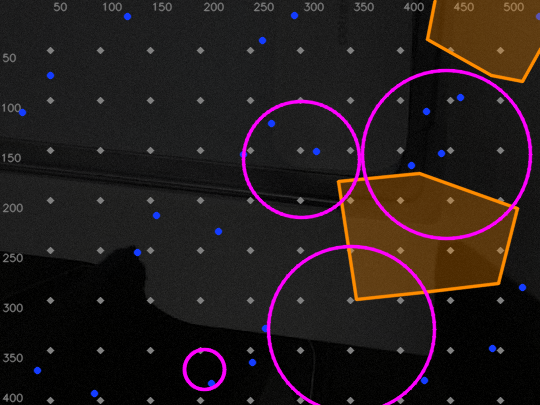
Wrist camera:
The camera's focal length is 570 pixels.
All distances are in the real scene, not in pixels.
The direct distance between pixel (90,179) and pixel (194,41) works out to 8.9 centimeters.
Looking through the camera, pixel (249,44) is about 28.9 centimeters away.
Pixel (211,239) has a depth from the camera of 29.8 centimeters.
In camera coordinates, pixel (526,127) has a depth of 27.5 centimeters.
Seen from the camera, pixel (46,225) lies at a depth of 31.0 centimeters.
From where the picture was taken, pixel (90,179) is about 30.4 centimeters away.
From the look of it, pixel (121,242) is 30.5 centimeters from the camera.
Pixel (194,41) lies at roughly 29.4 centimeters from the camera.
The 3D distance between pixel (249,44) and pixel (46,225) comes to 14.2 centimeters.
